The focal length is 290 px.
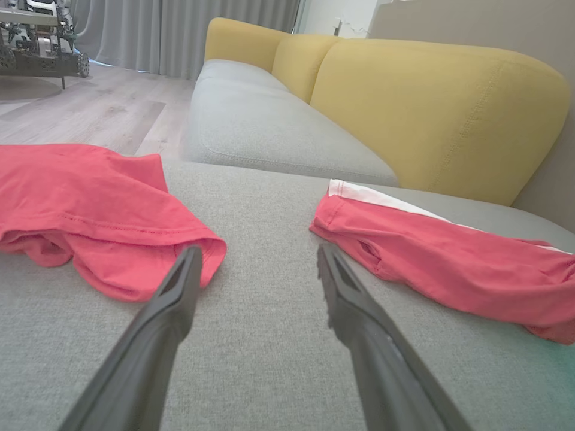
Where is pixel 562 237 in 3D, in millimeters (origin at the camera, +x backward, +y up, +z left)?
(-590, -43, -520)

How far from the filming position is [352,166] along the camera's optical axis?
0.745 metres

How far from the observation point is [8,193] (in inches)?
8.34

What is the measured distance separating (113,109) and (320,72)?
1.204 m

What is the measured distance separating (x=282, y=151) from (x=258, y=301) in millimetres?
498

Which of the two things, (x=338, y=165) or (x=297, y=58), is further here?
(x=297, y=58)

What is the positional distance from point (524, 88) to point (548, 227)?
301mm

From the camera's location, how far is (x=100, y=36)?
2.523 m

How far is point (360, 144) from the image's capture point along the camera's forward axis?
2.975ft

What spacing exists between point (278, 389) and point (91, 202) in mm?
208

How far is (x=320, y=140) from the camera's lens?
78.7 centimetres

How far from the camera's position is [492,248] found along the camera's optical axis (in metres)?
0.358

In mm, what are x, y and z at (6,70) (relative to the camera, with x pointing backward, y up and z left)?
(-1618, 938, 1806)

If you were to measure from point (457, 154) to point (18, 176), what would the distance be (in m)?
0.813

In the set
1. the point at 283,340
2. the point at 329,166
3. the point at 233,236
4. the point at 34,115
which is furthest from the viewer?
the point at 34,115

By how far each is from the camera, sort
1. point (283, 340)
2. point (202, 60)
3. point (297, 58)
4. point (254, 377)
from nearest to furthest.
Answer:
point (254, 377), point (283, 340), point (297, 58), point (202, 60)

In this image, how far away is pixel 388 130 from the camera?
2.987 feet

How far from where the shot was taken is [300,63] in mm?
1708

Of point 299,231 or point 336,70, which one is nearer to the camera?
point 299,231

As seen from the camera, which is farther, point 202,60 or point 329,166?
point 202,60

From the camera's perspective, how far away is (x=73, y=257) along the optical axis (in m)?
0.221

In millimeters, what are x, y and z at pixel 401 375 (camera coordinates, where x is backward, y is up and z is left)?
(-64, -34, -24)

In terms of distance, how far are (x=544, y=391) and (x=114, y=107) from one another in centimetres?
205.1
